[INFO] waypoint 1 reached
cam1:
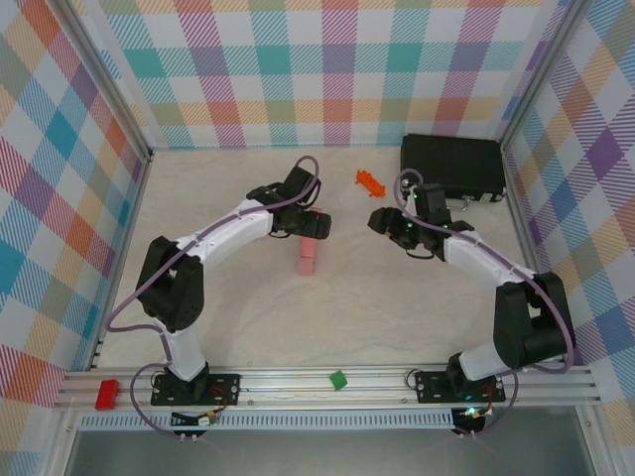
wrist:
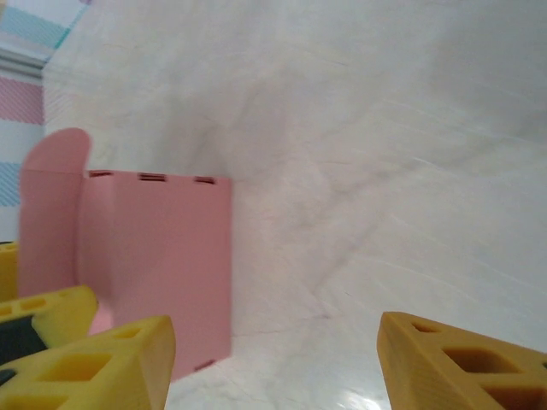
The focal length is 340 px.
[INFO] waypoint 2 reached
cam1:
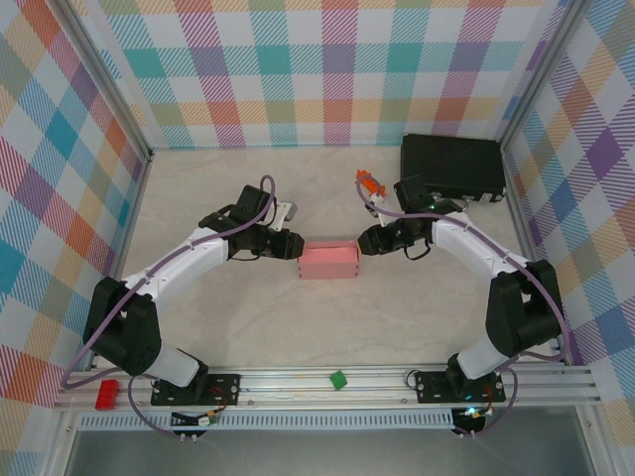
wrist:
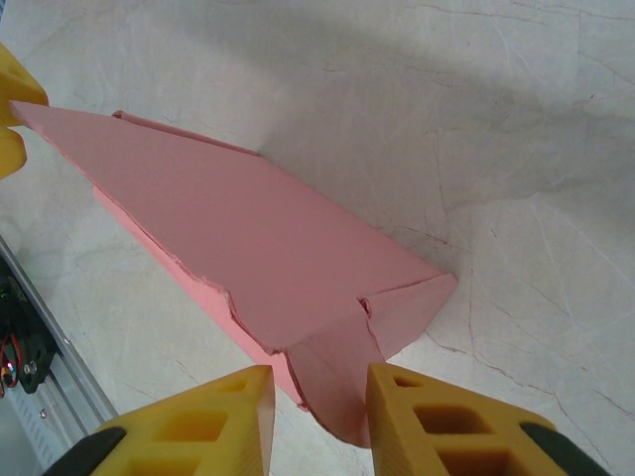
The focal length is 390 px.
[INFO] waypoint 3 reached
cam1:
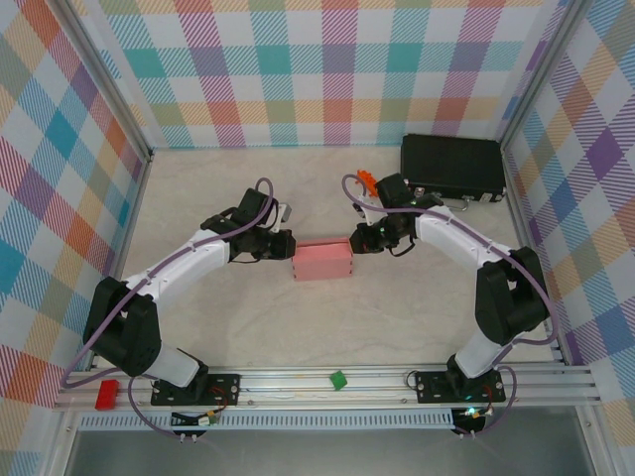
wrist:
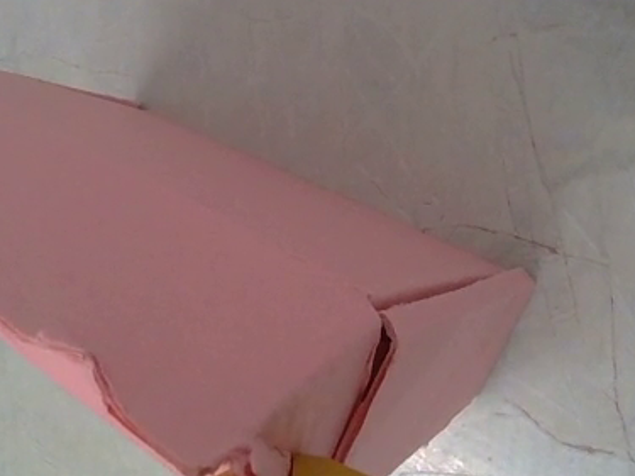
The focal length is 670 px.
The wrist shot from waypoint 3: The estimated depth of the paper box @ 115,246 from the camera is 0.101 metres.
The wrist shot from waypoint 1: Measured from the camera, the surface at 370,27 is 0.199 metres away.
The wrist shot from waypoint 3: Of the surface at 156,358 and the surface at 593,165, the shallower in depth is the surface at 156,358.
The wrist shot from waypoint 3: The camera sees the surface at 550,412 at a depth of 0.184 metres.
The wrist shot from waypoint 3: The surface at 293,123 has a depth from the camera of 0.215 metres.
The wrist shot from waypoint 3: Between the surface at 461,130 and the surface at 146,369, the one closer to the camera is the surface at 146,369.
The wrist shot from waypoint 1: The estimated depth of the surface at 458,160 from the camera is 0.167 metres.
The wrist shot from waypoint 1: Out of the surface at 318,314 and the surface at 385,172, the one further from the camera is the surface at 318,314.
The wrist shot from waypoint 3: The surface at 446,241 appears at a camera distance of 0.194 metres.
